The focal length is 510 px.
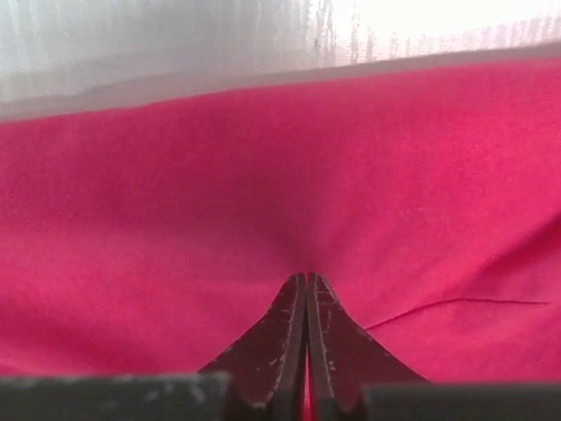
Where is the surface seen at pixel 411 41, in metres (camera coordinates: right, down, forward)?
(0.036, -0.046, 0.139)

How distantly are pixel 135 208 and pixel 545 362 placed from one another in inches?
5.96

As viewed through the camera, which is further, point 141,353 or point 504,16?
point 141,353

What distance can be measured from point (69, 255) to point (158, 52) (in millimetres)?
63

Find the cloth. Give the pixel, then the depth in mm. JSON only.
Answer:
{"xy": [126, 207], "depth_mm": 141}

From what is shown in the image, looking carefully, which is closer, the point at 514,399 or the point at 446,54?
the point at 514,399

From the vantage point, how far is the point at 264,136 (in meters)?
0.133

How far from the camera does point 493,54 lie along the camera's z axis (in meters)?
0.142

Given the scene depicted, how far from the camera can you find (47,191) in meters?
0.139

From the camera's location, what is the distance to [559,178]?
0.139 m

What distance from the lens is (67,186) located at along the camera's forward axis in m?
0.138

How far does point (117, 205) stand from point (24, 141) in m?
0.028

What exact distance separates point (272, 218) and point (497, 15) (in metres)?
0.083

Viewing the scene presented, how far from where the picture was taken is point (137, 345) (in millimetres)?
175

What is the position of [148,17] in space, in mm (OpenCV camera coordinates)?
(-34, -49, 134)

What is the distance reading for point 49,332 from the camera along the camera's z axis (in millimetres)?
170

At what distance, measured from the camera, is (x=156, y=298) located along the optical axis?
0.534 ft

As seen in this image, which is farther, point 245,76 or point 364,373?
point 245,76
